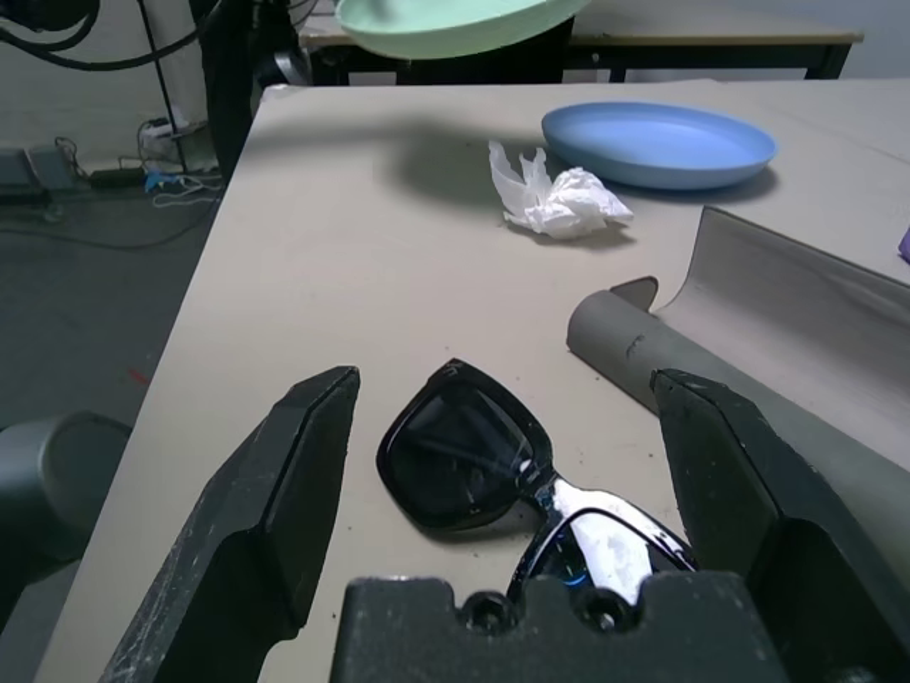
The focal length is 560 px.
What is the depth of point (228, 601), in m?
0.073
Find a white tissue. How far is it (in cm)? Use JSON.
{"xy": [570, 207], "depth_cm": 33.1}
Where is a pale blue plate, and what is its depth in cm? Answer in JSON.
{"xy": [633, 143], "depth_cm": 48.9}
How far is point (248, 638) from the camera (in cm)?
7.7
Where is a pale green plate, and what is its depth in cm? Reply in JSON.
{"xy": [428, 34], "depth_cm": 31.9}
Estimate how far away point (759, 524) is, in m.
0.080
